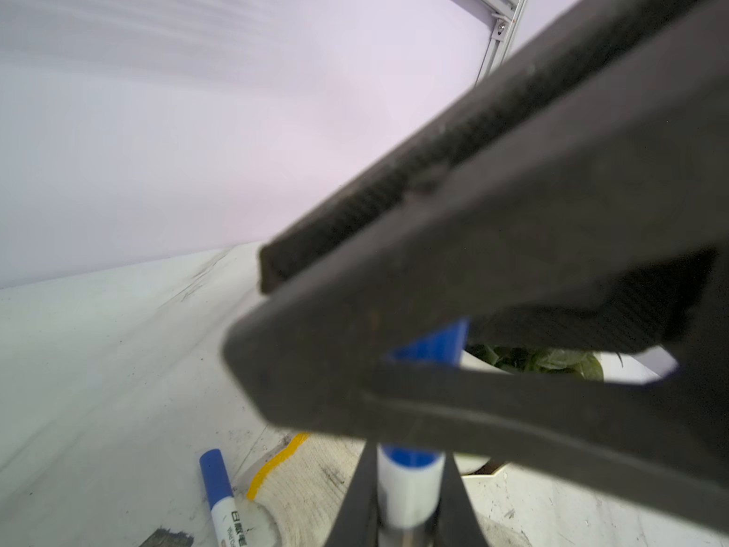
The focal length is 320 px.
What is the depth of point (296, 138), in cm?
41.2
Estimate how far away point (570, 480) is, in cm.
4.2
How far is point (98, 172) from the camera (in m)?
0.289
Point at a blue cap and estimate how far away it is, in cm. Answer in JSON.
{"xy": [215, 474], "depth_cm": 21.6}
